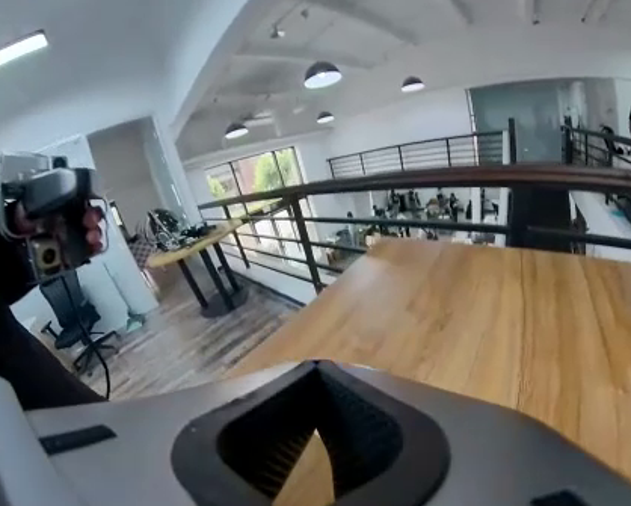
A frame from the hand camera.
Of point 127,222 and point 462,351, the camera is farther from point 127,222.
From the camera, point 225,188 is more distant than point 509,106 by 2.43 m.
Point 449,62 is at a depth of 3.63 m.
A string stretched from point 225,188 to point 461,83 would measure 6.21 m.
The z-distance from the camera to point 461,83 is 3.76 m.
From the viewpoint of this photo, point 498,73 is 3.15 m away.
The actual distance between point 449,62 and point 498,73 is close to 1.06 m.
